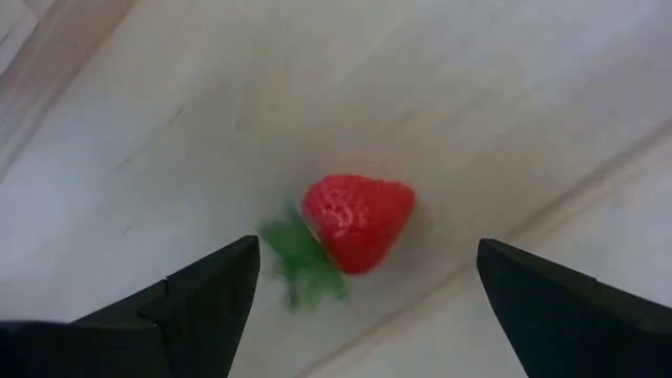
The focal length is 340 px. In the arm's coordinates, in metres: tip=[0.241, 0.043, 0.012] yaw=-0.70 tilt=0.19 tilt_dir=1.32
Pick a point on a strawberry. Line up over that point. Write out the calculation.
Strawberry: at (355, 219)
Going straight down, the gripper lands at: (370, 251)
Gap right in the picture ≈ -0.005 m
Gap up in the picture ≈ 0.013 m
Picture right, in the arm's axes = (cos(yaw), sin(yaw)) = (cos(-0.70), sin(-0.70)) = (0.765, -0.644)
Picture up, in the arm's axes = (-sin(yaw), cos(yaw)) = (0.644, 0.765)
Move = gap right × picture right + gap up × picture up = -0.005 × (0.765, -0.644) + 0.013 × (0.644, 0.765) = (0.005, 0.013) m
Goal = tip + move = (0.241, 0.043) + (0.005, 0.013) = (0.246, 0.056) m
Length of the move = √(0.005² + 0.013²) = 0.014 m
Lined up already (within 0.02 m)? 0.014 < 0.02, so yes
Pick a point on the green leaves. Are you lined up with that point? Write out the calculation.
Green leaves: at (299, 252)
Going straight down, the gripper lands at: (370, 251)
Gap right in the picture ≈ -0.026 m
Gap up in the picture ≈ -0.005 m
Picture right, in the arm's axes = (cos(yaw), sin(yaw)) = (cos(-0.70), sin(-0.70)) = (0.765, -0.644)
Picture up, in the arm's axes = (-sin(yaw), cos(yaw)) = (0.644, 0.765)
Move = gap right × picture right + gap up × picture up = -0.026 × (0.765, -0.644) + (-0.005) × (0.644, 0.765) = (-0.023, 0.013) m
Goal = tip + move = (0.241, 0.043) + (-0.023, 0.013) = (0.218, 0.056) m
Length of the move = √((-0.023)² + 0.013²) = 0.026 m
Lined up (within 0.02 m)? 0.026 ≥ 0.02, so no
